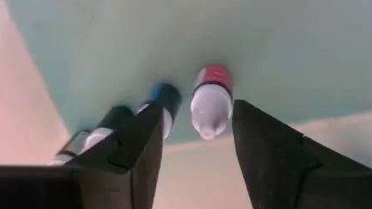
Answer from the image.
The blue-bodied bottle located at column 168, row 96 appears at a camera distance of 0.15 m.
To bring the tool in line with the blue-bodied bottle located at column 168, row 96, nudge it left.
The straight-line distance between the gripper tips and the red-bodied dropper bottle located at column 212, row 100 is 0.01 m.
